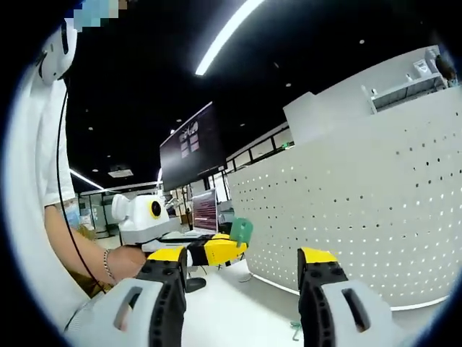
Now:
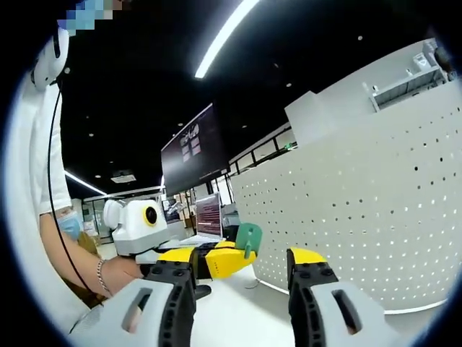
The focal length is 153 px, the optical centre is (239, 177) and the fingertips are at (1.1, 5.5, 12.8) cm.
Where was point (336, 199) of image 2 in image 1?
[334, 196]
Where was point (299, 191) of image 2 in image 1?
[294, 188]
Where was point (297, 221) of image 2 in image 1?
[293, 216]
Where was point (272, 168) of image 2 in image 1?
[269, 165]
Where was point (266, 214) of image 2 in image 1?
[260, 209]
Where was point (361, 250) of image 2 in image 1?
[360, 246]
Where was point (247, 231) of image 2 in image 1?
[240, 226]
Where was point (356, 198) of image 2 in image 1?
[355, 195]
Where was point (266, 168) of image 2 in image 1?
[263, 166]
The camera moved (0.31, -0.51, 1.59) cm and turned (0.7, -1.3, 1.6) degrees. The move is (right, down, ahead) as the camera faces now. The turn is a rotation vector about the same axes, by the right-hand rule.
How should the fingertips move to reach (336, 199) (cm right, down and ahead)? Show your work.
Same point in image 1: (334, 196)
Lens distortion: too large to triangulate
Depth ≈ 21.7 cm
Right of the camera ≈ 16.2 cm
Down from the camera ≈ 3.7 cm
Offset = (right, down, depth) - fingertips = (16.2, 3.7, 21.7) - (1.1, 5.5, 12.8) = (15.1, -1.8, 8.9) cm
If I closed now, would that point be between the fingertips? no
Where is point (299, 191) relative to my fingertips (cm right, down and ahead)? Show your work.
Same point in image 1: (294, 188)
Lens distortion: small
Without the rotation = (294, 188) rotated by (-0.7, 1.3, -1.6) degrees = (298, 188)
Disparity in y = 188 - 191 = -3 px, too small to triangulate
Depth ≈ 28.1 cm
Right of the camera ≈ 11.7 cm
Down from the camera ≈ 2.6 cm
Offset = (right, down, depth) - fingertips = (11.7, 2.6, 28.1) - (1.1, 5.5, 12.8) = (10.6, -2.9, 15.3) cm
If I closed now, would that point be between the fingertips? no
